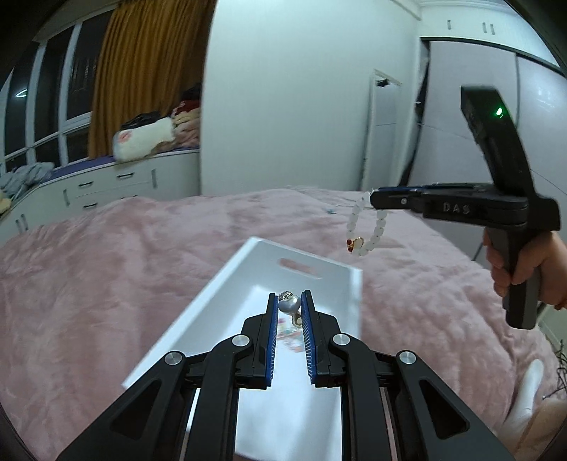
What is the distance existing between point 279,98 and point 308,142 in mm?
357

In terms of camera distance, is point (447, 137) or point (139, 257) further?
point (447, 137)

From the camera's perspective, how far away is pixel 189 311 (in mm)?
204

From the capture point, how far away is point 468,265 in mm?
478

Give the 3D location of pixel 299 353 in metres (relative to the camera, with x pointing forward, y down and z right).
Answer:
(0.291, 0.159, 0.020)

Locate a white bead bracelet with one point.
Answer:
(366,231)

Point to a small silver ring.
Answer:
(289, 305)

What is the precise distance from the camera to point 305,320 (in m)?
0.098

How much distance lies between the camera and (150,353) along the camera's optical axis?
0.149m

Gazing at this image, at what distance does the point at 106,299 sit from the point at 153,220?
0.998ft

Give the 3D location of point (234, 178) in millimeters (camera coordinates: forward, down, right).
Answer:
(1212, -386, -303)

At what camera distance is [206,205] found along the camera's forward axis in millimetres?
643

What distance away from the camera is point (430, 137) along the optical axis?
4.704 feet

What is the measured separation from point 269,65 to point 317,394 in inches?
54.32

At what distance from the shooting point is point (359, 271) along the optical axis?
0.324 meters

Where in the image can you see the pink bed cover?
(88, 266)

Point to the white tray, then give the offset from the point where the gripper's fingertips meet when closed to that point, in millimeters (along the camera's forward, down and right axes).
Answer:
[230, 283], offset (148, 17, -72)

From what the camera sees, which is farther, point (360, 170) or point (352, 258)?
point (360, 170)

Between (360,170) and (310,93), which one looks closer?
(310,93)

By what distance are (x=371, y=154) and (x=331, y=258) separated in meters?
1.406

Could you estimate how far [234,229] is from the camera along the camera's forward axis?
54.2 centimetres
